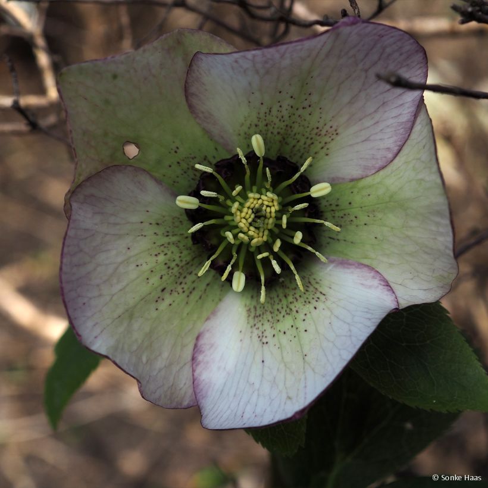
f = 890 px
Tell me the depth offset from the petal with purple edge at (x=137, y=280) to the green leaf at (x=66, y=374). Roughly is fine. Reply in plain English. Answer: Estimated 0.02 m.
Range to the stamen at (x=259, y=153)? Roughly is fine. Reply in plain English. Answer: Around 0.14 m.
distance the green leaf at (x=66, y=374) and the stamen at (x=259, y=153)
Roughly is fine. Reply in plain English. Answer: Looks like 0.05 m.
What's the camera's distance to the cluster of anthers? Roughly is fine. Reply in plain English. Answer: The depth is 0.15 m.
Guess how far the spot at pixel (x=274, y=225) is from the lens. Roughly is fine. Reply in plain English. Answer: It's 0.15 m away.
